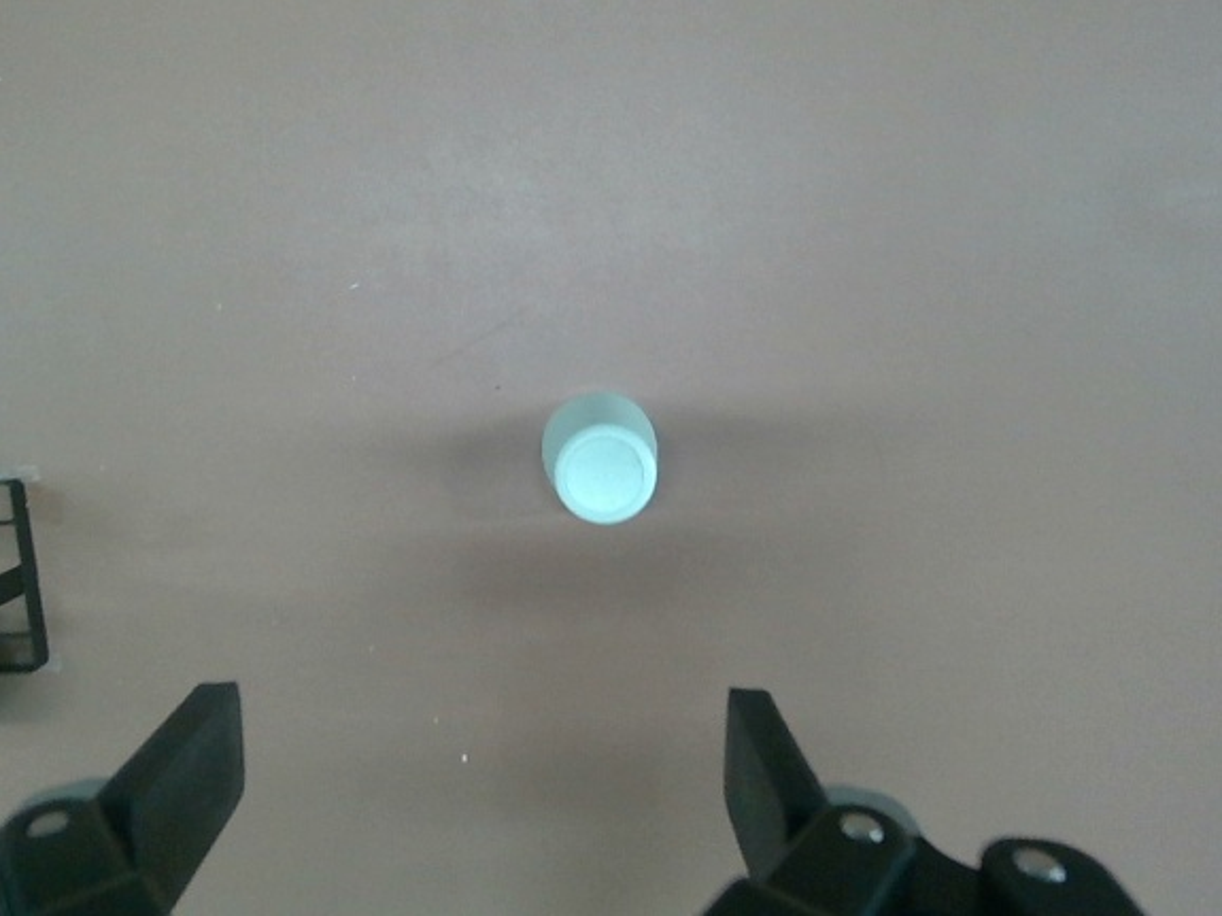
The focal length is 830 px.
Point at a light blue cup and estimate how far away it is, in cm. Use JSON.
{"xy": [600, 458], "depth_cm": 45.1}
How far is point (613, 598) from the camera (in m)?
0.544
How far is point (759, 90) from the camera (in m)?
0.499
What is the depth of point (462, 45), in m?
0.500
